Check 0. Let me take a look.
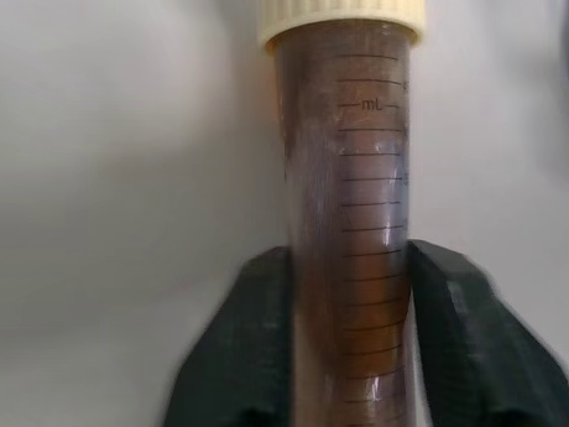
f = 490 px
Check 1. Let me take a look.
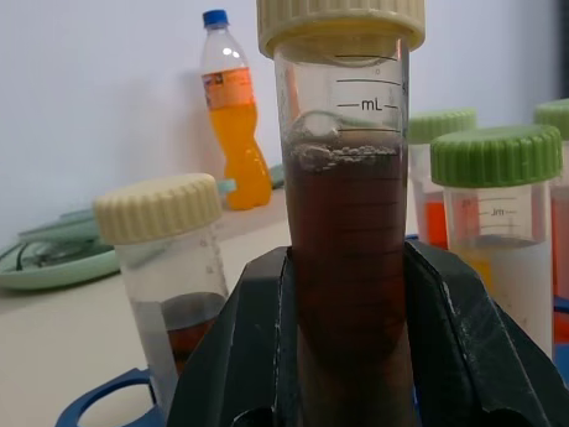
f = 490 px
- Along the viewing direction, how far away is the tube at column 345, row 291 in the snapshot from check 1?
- 90 mm
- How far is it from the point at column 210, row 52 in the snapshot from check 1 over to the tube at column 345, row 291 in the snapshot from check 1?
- 572 mm
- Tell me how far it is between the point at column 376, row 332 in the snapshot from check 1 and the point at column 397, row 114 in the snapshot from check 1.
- 41 mm
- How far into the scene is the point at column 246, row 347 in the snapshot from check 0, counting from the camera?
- 66 mm
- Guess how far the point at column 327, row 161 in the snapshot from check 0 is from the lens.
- 85 mm
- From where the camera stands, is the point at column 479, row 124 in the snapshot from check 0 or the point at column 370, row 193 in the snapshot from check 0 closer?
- the point at column 370, row 193 in the snapshot from check 0
